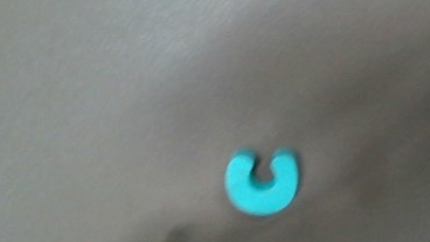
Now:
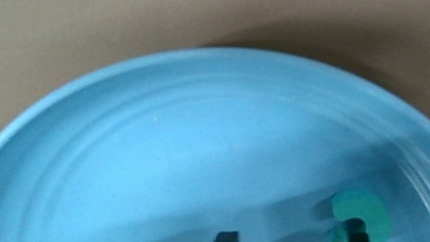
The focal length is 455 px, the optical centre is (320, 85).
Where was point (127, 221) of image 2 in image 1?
out of view
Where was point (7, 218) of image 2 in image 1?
out of view
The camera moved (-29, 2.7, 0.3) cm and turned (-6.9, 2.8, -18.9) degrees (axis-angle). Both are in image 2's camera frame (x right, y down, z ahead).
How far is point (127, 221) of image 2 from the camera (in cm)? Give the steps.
In image 1: out of view, so can't triangulate
Depth ≈ 16.9 cm
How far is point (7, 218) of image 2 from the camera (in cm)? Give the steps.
In image 1: out of view, so can't triangulate
Depth ≈ 15.7 cm
